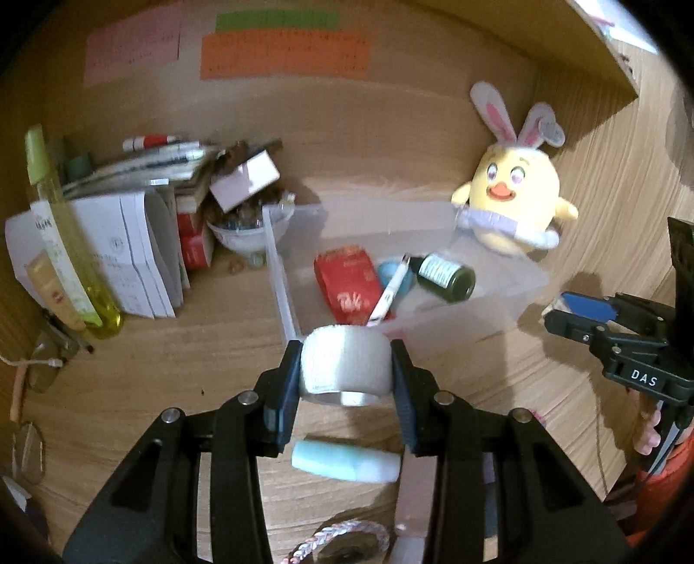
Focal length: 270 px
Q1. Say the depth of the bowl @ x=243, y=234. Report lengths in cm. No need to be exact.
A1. about 26 cm

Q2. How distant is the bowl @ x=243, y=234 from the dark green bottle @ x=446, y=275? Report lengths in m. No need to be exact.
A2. about 0.21 m

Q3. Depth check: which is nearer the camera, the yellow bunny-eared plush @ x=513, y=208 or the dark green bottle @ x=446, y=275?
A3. the dark green bottle

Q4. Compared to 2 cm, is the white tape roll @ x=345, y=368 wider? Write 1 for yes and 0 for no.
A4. 1

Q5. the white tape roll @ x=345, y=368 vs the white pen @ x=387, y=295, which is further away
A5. the white pen

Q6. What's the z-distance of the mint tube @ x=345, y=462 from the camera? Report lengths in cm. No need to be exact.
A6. about 14 cm

